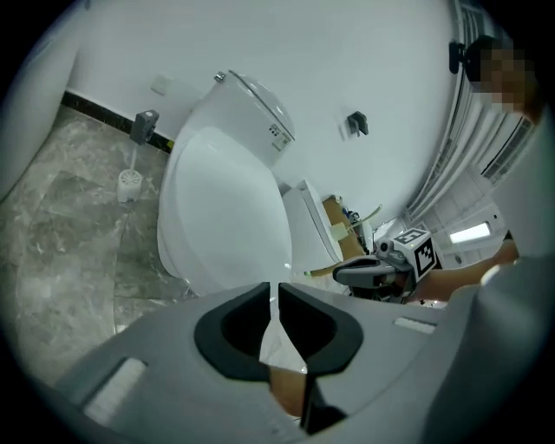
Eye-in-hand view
Q: What's the camera's distance to the surface at (366, 253)?
A: 1.28 m
Q: Of the two, the surface at (389, 298) and the surface at (348, 186), which one is farther back?
A: The surface at (348, 186)
Q: Which one's further back, the surface at (367, 205) or the surface at (315, 184)?
A: The surface at (367, 205)
